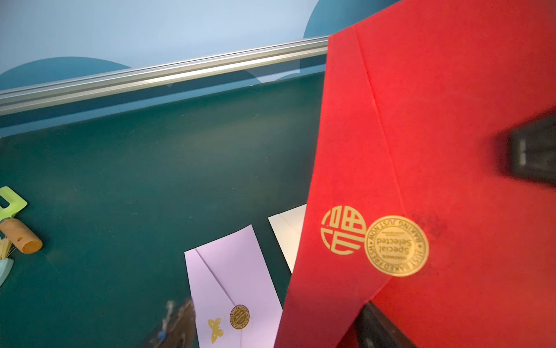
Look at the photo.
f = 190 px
At what distance from the camera does the gold printed sign near (343, 230) appear? (Unit: inches) No need to be exact. Digits only.
Answer: 4
The gold printed sign near (343, 230) is how far from the point at (251, 31)? (Unit: inches) No need to be exact. Digits only.
Answer: 20
Tell me the distance between the camera and the purple envelope near (232, 277). (Unit: inches) No need to be exact. Digits only.
Answer: 11
